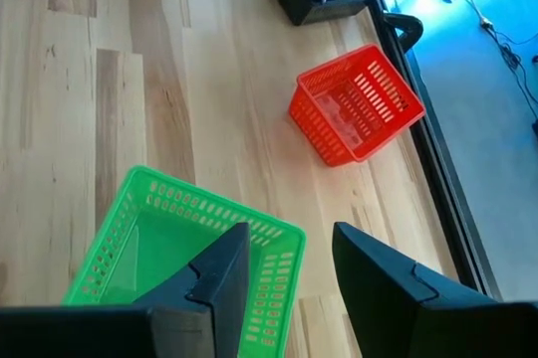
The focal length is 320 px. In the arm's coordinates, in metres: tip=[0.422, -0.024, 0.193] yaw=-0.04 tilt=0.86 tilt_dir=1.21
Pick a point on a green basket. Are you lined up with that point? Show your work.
Green basket: at (189, 248)
Where the gripper would land if it went straight down: (197, 293)
Error right in the image ≈ -0.011 m
Error up in the image ≈ 0.037 m
Image right, in the arm's axes = (cos(yaw), sin(yaw)) = (cos(-0.04), sin(-0.04)) = (0.999, -0.040)
Image up, in the arm's axes = (-sin(yaw), cos(yaw)) = (0.040, 0.999)
Move = error right × image right + error up × image up = -0.011 × (0.999, -0.040) + 0.037 × (0.040, 0.999) = (-0.010, 0.037) m
Goal = tip + move = (0.422, -0.024) + (-0.010, 0.037) = (0.412, 0.013) m
Distance to move = √((-0.010)² + 0.037²) = 0.038 m
Lined up (within 0.02 m)? 0.038 ≥ 0.02, so no
